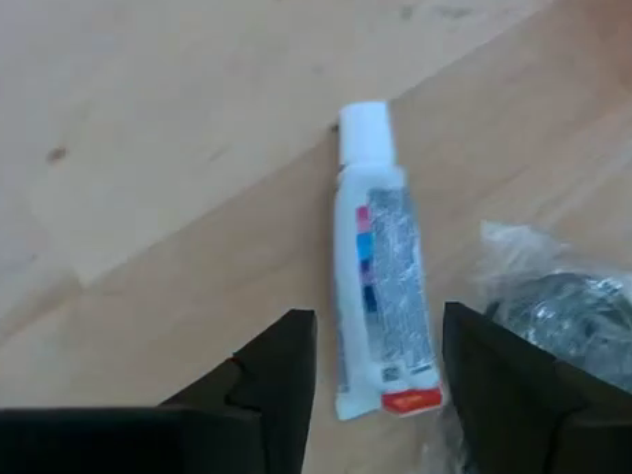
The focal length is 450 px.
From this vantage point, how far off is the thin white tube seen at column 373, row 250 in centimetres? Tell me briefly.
It's 13.7cm away.

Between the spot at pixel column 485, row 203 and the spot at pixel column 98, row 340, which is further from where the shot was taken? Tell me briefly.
It would be the spot at pixel column 485, row 203.

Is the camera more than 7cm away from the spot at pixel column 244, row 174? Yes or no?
yes

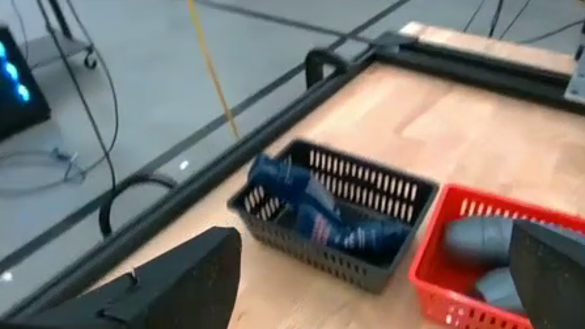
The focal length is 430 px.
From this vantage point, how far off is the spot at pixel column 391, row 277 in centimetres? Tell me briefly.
It's 32.6cm away.

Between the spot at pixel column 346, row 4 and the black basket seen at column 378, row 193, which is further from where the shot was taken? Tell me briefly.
It would be the spot at pixel column 346, row 4.

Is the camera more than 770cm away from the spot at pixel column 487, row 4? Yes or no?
no

